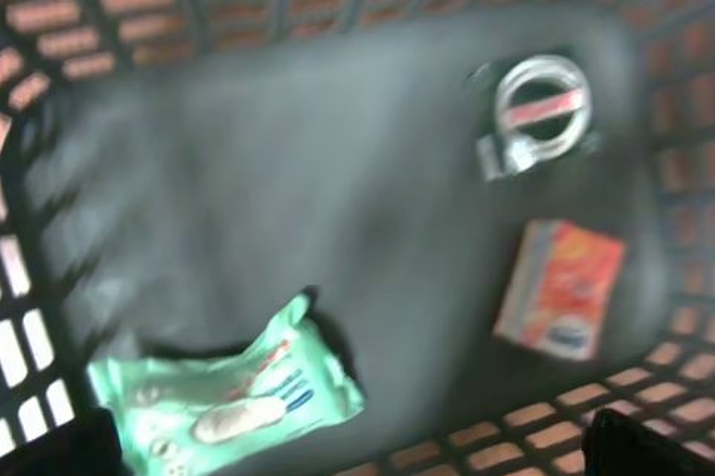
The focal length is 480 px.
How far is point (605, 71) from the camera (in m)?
0.30
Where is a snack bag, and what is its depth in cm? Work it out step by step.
Location: (570, 257)
Endpoints: (540, 351), (581, 228)
Apparent size = √((581 − 540)² + (351 − 228)²) = 130 px
Actual size ≈ 7.5 cm
Depth = focal length × actual size ÷ apparent size = 480 × 7.5 ÷ 130 = 27.7 cm
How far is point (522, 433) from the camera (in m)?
0.27
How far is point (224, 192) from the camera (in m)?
0.26
